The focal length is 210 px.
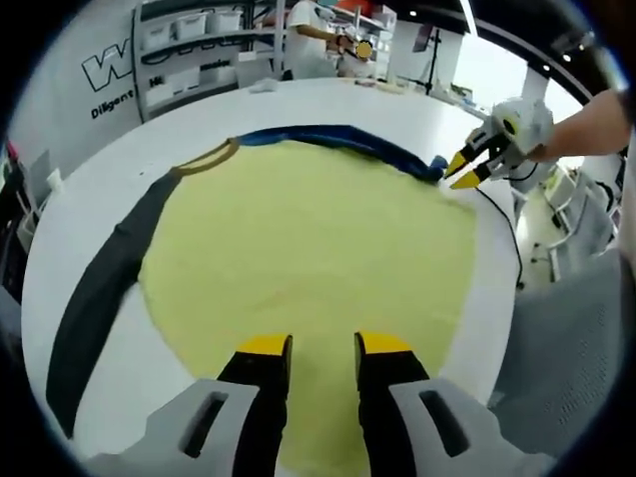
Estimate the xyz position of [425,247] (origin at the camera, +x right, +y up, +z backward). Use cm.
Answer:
(11.9, -1.0, -21.5)

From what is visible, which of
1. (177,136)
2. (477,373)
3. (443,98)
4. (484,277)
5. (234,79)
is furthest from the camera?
(443,98)

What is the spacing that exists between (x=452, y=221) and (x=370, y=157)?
17.4cm

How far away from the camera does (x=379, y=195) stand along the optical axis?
269 millimetres

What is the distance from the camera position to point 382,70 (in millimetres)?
3241

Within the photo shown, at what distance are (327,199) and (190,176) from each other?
213 millimetres

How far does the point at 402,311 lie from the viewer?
166 millimetres

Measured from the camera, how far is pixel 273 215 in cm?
23.2

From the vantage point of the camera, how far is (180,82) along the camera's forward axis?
1330 millimetres

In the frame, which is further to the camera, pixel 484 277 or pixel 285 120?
pixel 285 120

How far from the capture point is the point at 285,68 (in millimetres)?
1114

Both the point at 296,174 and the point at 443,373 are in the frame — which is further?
the point at 296,174

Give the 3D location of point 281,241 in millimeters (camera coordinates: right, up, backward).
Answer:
(-36, -3, -208)

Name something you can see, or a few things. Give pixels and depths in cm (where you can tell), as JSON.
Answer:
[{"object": "round white tabletop", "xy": [328, 97], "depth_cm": 66.8}, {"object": "yellow garment", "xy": [308, 258], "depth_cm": 19.8}, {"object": "white wall", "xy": [58, 68]}]

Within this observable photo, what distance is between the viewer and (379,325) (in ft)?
0.52

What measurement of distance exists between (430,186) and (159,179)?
44.3 centimetres

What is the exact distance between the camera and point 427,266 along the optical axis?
0.20 meters

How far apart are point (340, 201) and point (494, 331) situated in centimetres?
23.6
